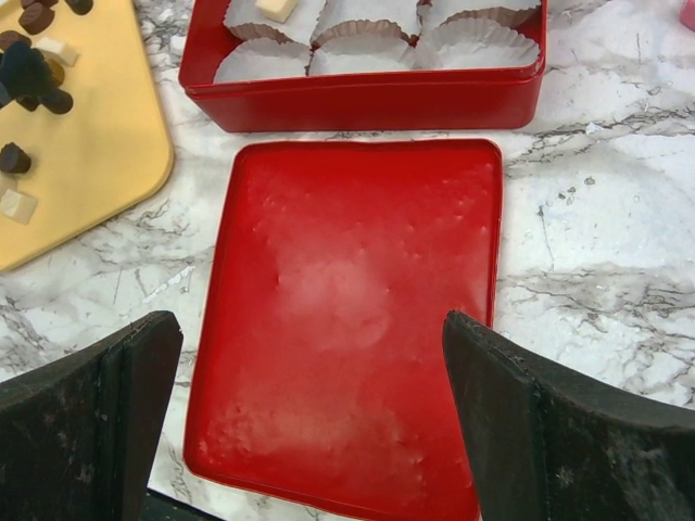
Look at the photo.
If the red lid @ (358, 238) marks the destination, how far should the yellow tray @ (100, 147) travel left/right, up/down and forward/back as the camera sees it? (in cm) Right 23.2 cm / down 9.0 cm / back 9.7 cm
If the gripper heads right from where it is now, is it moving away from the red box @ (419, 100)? No
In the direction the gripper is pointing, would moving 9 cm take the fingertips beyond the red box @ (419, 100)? No
